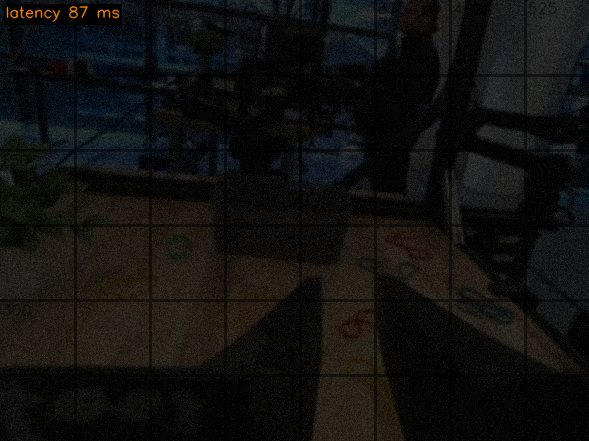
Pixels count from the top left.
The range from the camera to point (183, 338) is 38 cm.
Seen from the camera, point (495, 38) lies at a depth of 331 cm.
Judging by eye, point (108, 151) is 447 cm from the camera.
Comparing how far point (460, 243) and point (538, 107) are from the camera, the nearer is point (460, 243).
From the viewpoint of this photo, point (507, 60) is 331 cm away.
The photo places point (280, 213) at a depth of 62 cm.
